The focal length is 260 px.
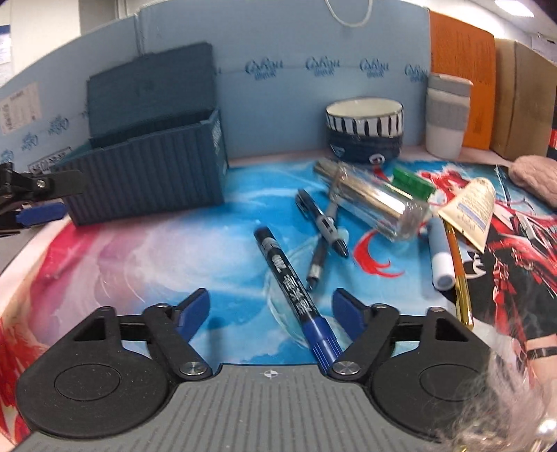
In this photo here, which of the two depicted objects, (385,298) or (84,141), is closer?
(385,298)

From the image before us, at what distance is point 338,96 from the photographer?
13.89 inches

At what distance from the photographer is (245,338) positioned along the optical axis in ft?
0.50

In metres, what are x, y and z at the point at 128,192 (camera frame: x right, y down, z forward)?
(-0.158, -0.044, 0.262)

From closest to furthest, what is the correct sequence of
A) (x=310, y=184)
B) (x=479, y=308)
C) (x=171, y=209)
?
1. (x=479, y=308)
2. (x=171, y=209)
3. (x=310, y=184)

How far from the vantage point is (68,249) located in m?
0.24

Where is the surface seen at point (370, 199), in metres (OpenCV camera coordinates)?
(0.086, -0.027, 0.209)

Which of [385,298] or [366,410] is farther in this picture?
[385,298]

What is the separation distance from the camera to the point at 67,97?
30.0cm

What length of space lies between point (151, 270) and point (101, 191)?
5.19 inches

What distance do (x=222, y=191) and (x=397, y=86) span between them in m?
0.34

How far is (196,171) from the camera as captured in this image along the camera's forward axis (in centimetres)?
25.7

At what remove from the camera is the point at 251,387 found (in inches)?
1.99

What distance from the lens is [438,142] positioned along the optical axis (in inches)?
13.97

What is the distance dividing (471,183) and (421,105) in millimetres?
225

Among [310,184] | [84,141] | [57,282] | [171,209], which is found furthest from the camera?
[84,141]

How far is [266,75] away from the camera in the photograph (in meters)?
0.33

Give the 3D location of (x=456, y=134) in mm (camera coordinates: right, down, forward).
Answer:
(313, -162, 328)

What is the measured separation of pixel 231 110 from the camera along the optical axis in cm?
35.2

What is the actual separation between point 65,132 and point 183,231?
1.120ft

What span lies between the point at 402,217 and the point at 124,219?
0.30 meters

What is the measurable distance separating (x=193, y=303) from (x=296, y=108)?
0.34m

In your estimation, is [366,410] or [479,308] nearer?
[366,410]
